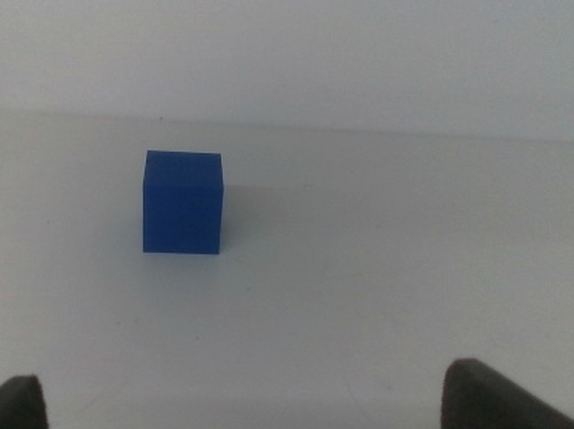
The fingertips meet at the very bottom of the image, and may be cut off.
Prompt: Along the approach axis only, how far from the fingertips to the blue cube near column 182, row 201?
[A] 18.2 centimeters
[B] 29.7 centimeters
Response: [B]

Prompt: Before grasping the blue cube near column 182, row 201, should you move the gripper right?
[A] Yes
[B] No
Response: [B]

